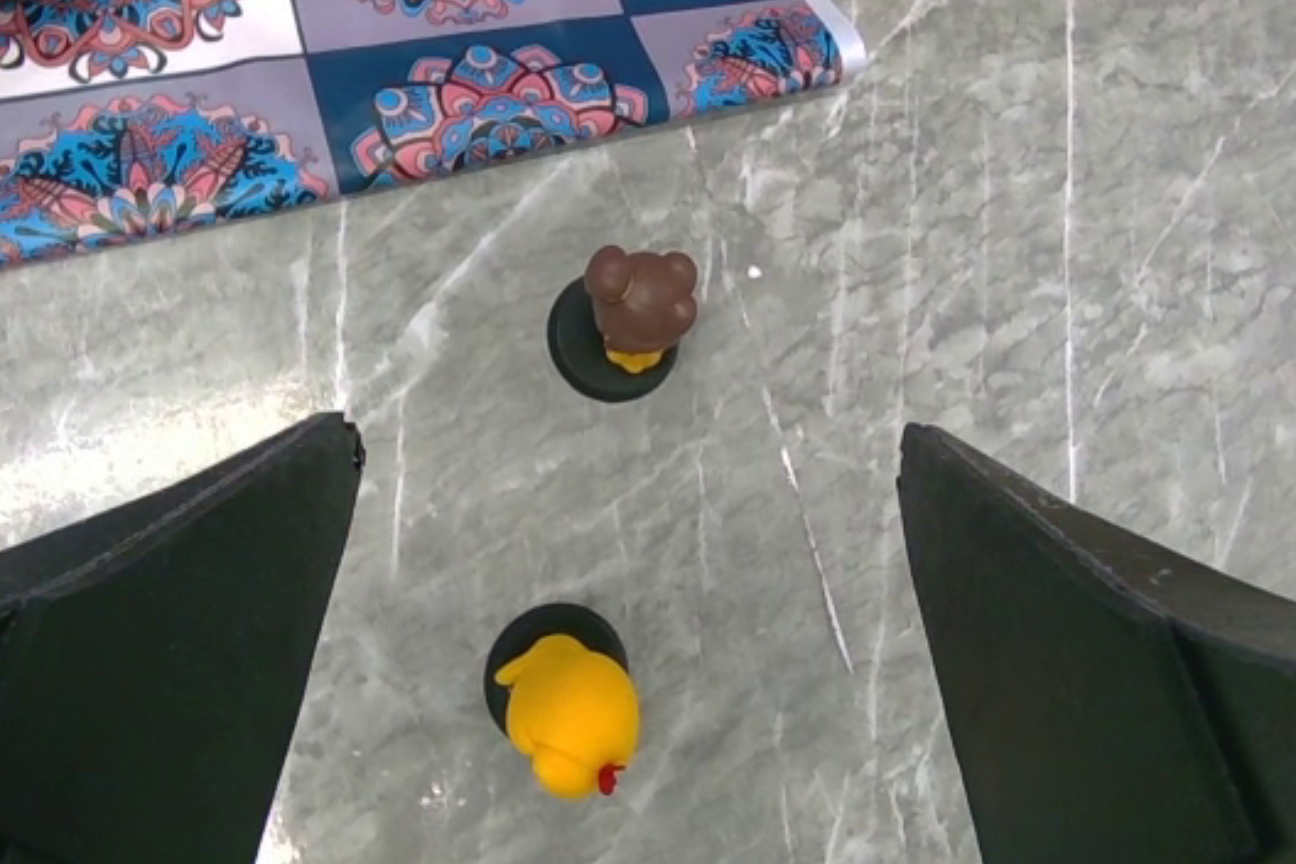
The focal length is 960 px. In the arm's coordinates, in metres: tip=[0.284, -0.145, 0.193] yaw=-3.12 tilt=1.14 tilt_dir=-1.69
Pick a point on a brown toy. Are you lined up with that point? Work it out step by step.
Brown toy: at (622, 320)
Where the gripper would land if it went straight down: (489, 502)
Gap right in the picture ≈ 0.031 m
Gap up in the picture ≈ 0.053 m
Picture right, in the arm's axes = (cos(yaw), sin(yaw)) = (cos(-3.12), sin(-3.12)) = (-1.000, -0.022)
Picture up, in the arm's axes = (-sin(yaw), cos(yaw)) = (0.022, -1.000)
Move = gap right × picture right + gap up × picture up = 0.031 × (-1.000, -0.022) + 0.053 × (0.022, -1.000) = (-0.030, -0.054) m
Target = tip + move = (0.284, -0.145) + (-0.030, -0.054) = (0.254, -0.199) m
Distance to move = √((-0.030)² + (-0.054)²) = 0.062 m
Lined up (within 0.02 m)? 0.062 ≥ 0.02, so no
